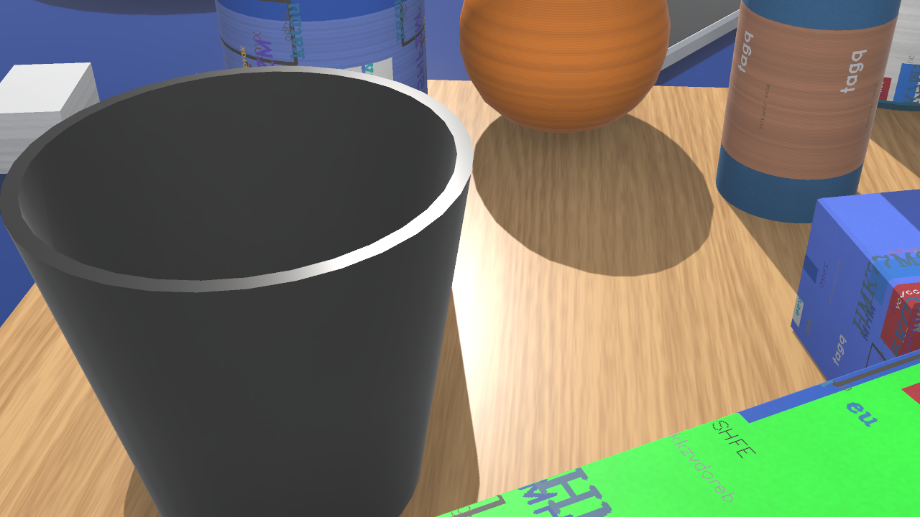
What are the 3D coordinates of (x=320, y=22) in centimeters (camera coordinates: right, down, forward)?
(-4.1, -6.9, 29.7)

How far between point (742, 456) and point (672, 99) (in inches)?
10.38

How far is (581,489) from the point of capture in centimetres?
12.7

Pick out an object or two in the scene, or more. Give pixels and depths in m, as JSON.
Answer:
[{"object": "block", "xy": [40, 103], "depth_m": 0.335}]

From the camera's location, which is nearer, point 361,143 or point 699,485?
point 699,485

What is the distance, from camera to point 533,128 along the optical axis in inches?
13.55

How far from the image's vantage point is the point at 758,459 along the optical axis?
0.131 m

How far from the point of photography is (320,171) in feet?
0.727

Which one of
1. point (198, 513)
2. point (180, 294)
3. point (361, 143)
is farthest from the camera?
point (361, 143)

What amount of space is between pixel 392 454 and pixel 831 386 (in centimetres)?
8.5

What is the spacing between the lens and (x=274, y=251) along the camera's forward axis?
0.755ft

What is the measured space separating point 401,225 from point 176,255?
50mm

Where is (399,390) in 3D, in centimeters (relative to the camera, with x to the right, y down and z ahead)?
(-1.1, 2.4, 18.3)

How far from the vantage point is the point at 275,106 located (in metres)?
0.217

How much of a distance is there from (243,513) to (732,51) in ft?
1.002

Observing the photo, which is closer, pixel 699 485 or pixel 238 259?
pixel 699 485

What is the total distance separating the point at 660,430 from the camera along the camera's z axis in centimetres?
23.2

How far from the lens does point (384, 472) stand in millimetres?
195
